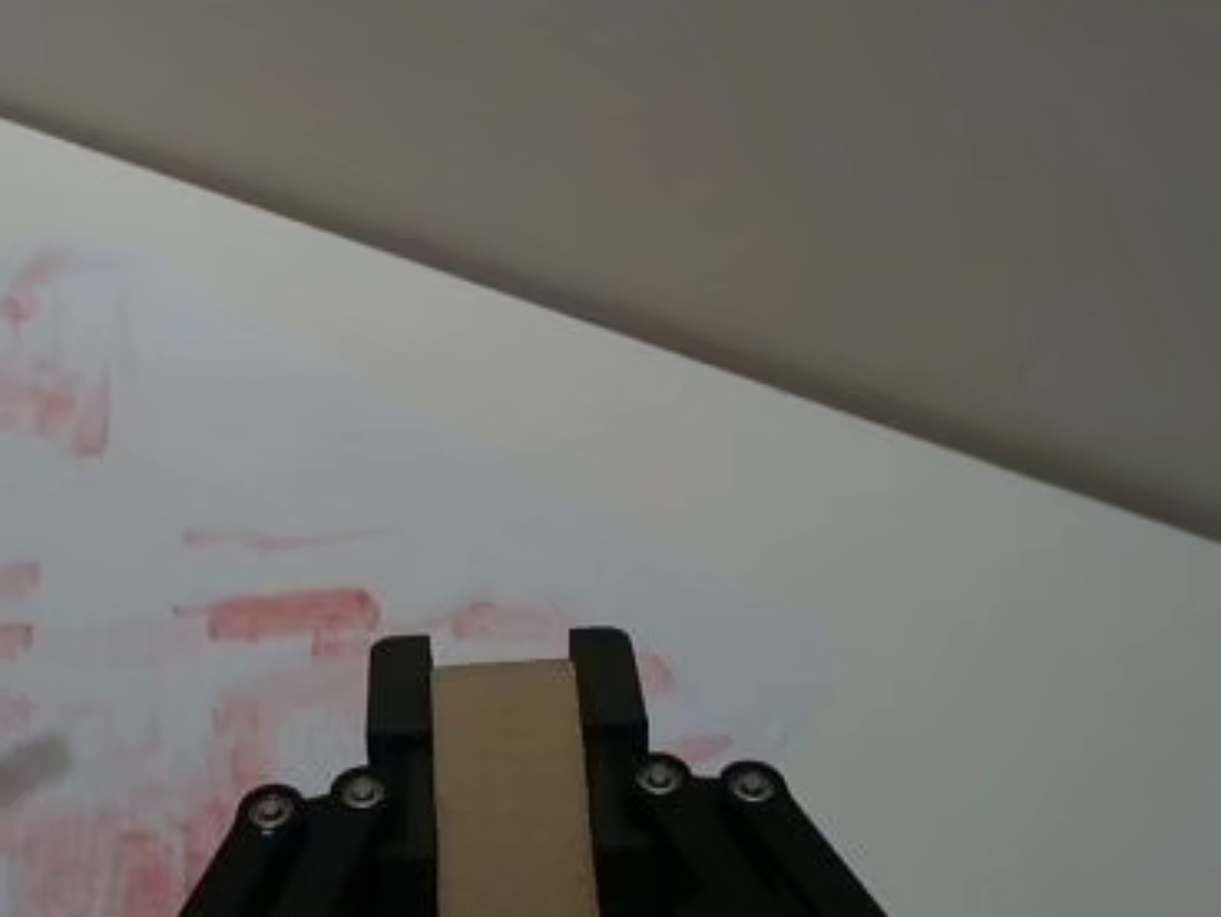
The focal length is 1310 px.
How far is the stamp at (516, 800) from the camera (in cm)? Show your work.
Physical span ≈ 1.7 cm
Endpoints: (435, 805), (587, 796)
Apparent span = √((587 − 435)² + (805 − 796)²) = 152 px
Depth = focal length × physical span / apparent span = 1310 × 1.7 / 152 = 14.7 cm
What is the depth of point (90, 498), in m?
0.356
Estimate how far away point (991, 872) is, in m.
0.278
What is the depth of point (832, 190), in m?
0.347
